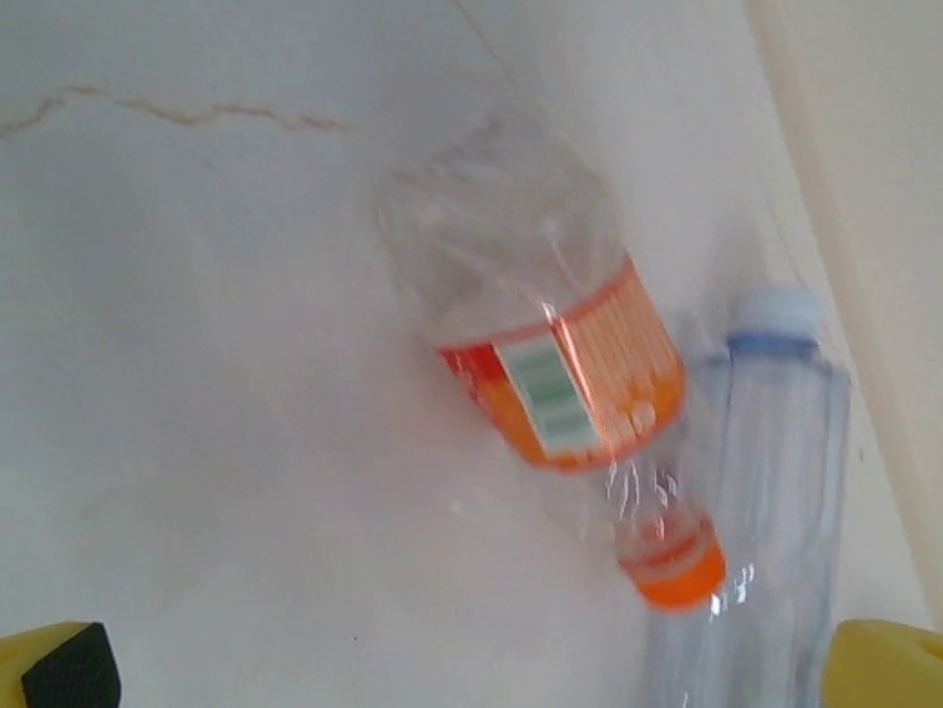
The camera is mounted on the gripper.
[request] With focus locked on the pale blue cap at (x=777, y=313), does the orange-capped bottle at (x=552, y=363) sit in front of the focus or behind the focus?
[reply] in front of the focus
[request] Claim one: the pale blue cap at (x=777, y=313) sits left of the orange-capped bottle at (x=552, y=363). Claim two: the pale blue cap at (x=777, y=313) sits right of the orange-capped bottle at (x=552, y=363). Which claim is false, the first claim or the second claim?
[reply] the first claim
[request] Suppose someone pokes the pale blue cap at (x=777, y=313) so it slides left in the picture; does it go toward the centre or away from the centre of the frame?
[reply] toward the centre
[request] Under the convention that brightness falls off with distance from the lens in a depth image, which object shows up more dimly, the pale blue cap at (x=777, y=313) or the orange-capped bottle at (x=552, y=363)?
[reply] the pale blue cap
